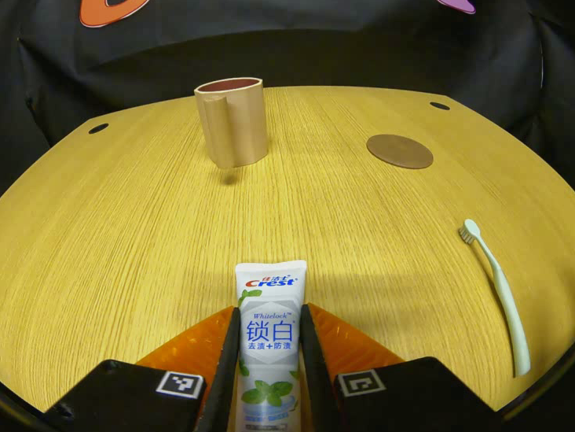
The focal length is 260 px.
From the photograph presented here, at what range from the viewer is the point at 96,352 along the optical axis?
0.114 m

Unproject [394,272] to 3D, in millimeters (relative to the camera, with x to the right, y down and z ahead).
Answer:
(81, 48, 173)

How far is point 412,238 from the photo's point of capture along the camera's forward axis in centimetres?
19.6

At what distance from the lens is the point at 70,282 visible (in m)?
0.154

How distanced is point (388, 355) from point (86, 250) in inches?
10.08

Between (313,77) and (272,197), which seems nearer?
(272,197)

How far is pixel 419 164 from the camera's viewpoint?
276 mm

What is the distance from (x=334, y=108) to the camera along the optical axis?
40.8 centimetres

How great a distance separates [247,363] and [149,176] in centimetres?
25.9

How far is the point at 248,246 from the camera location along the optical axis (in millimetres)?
193

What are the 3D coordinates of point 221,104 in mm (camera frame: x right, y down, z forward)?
(-56, -111, 195)

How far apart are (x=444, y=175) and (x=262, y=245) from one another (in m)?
0.237

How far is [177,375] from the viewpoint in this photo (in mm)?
63

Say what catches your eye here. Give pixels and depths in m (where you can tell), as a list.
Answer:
- toothpaste [270,346]: 0.111 m
- desk [126,236]: 0.198 m
- toothbrush [503,289]
- coaster [399,151]: 0.297 m
- cup [232,122]: 0.227 m

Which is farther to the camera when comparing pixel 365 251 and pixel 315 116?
pixel 315 116

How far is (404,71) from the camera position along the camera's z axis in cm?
52.5

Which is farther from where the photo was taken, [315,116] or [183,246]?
[315,116]

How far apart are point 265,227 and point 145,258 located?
0.105m
